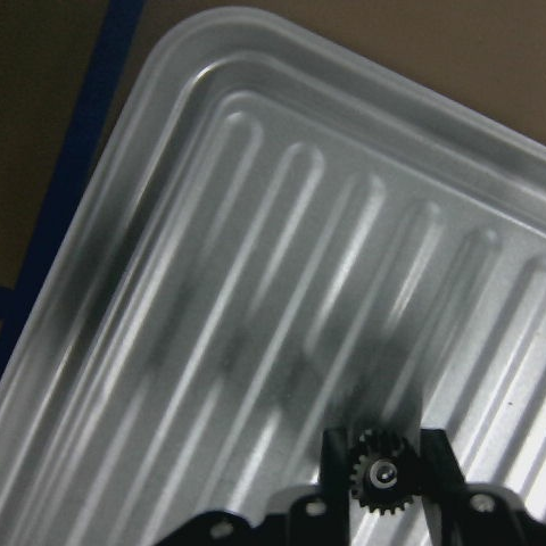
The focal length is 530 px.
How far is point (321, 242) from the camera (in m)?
0.159
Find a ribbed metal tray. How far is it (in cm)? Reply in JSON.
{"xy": [308, 247], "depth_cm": 15.9}
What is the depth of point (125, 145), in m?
0.154
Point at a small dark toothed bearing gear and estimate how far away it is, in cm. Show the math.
Position in the image: (383, 477)
Edge pixels: (384, 431), (384, 513)
Span in pixels = 513 - 431 = 82 px
Real span ≈ 2.2 cm
Distance from the camera = focal length · real span / span in pixels = 530 · 2.2 / 82 = 14.2 cm
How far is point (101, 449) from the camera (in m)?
0.159
